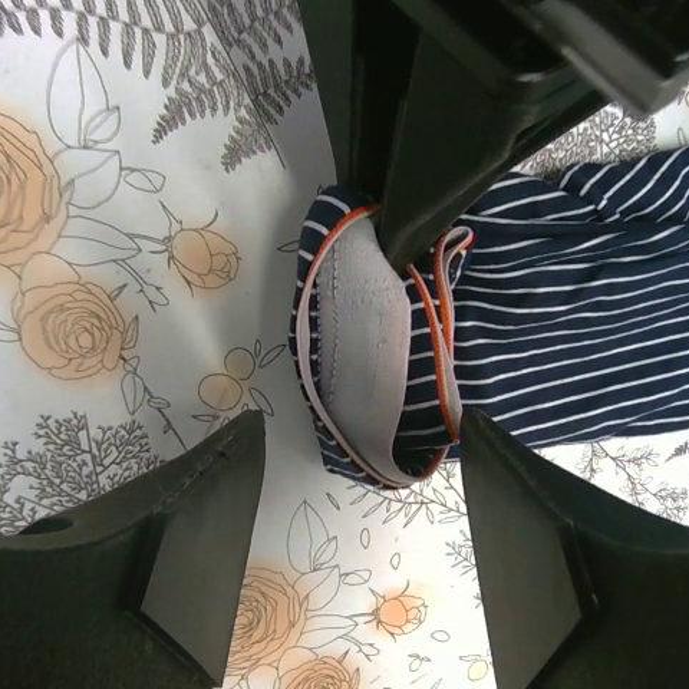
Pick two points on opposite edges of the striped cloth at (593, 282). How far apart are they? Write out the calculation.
Physical size ≈ 9.3 cm
Endpoints: (575, 167), (617, 435)
Size in the image = √((617 − 575)² + (435 − 167)²) = 271 px
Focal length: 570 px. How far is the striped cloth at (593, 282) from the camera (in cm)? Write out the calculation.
Distance from the camera = focal length × physical size ÷ size in the image = 570 × 9.3 ÷ 271 = 19.6 cm
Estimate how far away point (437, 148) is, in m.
0.10
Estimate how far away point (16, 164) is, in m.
0.14
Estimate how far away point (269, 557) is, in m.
0.18
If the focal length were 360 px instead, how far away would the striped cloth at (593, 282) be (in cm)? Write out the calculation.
Distance from the camera = focal length × physical size ÷ size in the image = 360 × 9.3 ÷ 271 = 12.4 cm
